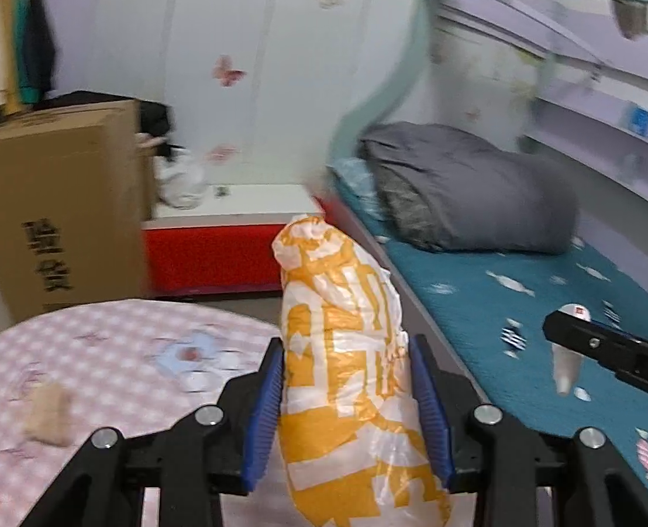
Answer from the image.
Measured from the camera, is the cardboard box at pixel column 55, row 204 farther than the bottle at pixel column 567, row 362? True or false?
True

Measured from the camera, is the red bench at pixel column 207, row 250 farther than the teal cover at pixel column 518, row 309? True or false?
True

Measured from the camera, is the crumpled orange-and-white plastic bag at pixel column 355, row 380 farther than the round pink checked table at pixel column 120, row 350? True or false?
False

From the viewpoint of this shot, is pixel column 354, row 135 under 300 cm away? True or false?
True

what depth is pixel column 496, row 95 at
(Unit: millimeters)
I'd estimate 1614 mm.

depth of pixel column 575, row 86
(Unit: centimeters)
Depth: 141.5 cm.

